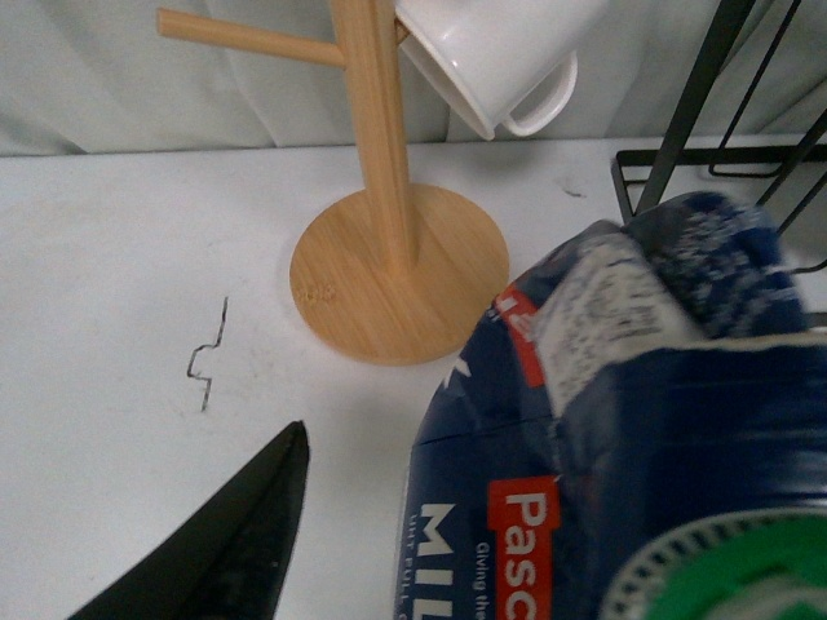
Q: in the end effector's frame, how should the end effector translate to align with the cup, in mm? 16 to the right, then 60 up
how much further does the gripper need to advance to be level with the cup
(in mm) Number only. 125
